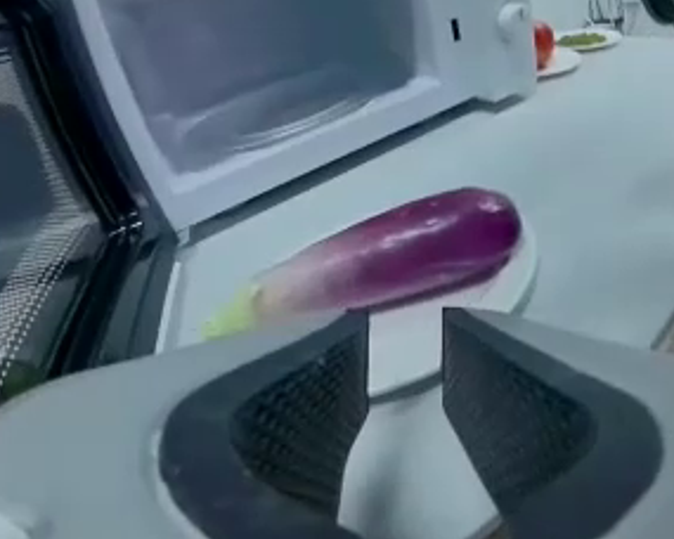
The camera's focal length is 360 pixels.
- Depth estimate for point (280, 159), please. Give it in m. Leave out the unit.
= 0.311
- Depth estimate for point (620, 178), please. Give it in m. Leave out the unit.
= 0.202
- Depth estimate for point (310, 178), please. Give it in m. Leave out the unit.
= 0.353
